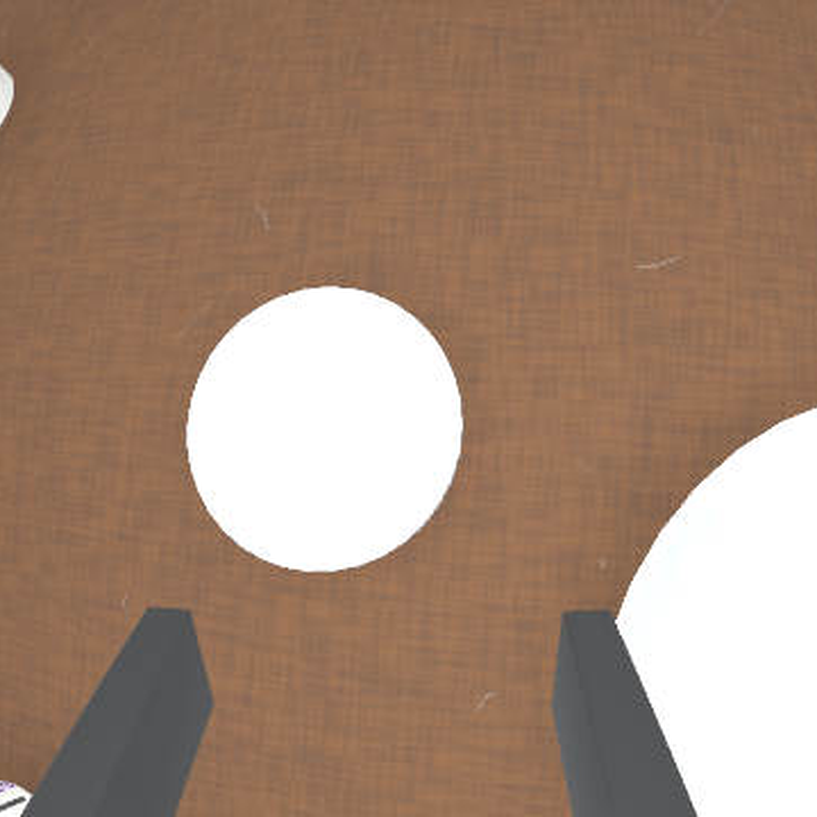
> hmm, the coaster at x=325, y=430... left of my hand or right?
left
> What left-right and up-down translation of the end effector aligns it with pixel x=119, y=148, leaving depth alone? [centimeters] Count right and up as positive.
(-12, 9)
> Give the along-axis distance from the fingertip plane to the coaster. [centimeters]
11
> After going 40cm forward, am I still short of pixel x=119, y=148?
No.
